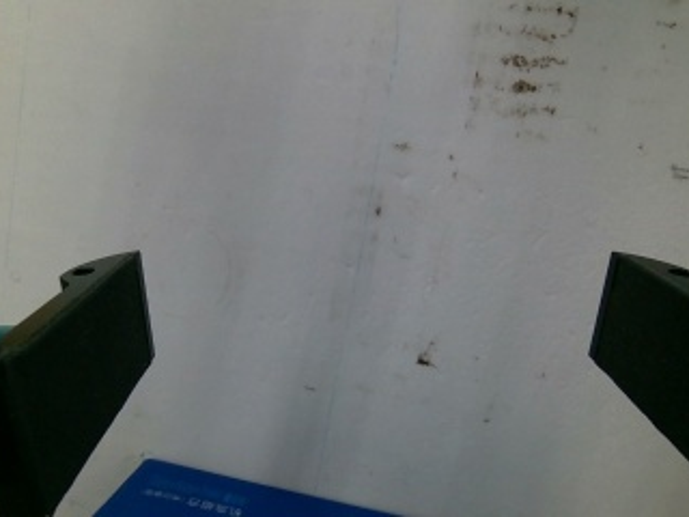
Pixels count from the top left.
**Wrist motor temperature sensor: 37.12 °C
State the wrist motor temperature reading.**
37.12 °C

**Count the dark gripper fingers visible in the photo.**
There are two gripper fingers.

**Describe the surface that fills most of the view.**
It is a whitish surface with brown and dark marks scattered on it.

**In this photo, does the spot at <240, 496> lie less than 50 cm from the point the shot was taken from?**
yep

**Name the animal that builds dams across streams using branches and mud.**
Beaver

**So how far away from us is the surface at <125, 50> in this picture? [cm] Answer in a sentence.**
The distance from the camera to the surface at <125, 50> is 22.1 cm.

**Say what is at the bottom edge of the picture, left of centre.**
A blue object with pale lettering

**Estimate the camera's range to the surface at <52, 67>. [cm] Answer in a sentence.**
The distance from the camera to the surface at <52, 67> is 22.3 cm.

